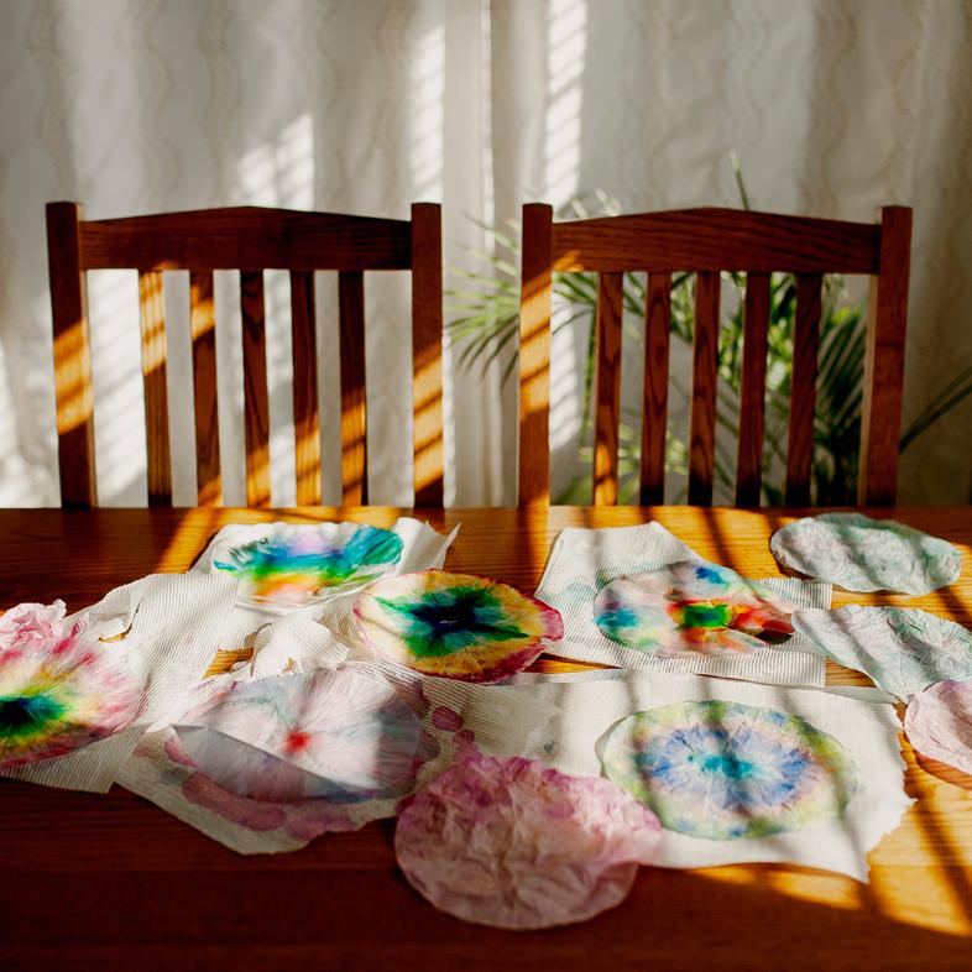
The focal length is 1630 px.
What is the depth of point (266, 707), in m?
1.284
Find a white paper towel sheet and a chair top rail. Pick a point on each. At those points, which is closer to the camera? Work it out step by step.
White paper towel sheet: pixel (616, 696), depth ~ 131.7 cm
Chair top rail: pixel (245, 241), depth ~ 180.7 cm
Comparison: 131.7 < 180.7
Closer to the camera: white paper towel sheet
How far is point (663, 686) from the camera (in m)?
1.330
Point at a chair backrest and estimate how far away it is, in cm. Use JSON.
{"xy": [247, 255], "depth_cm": 180.8}
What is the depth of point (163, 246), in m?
1.808
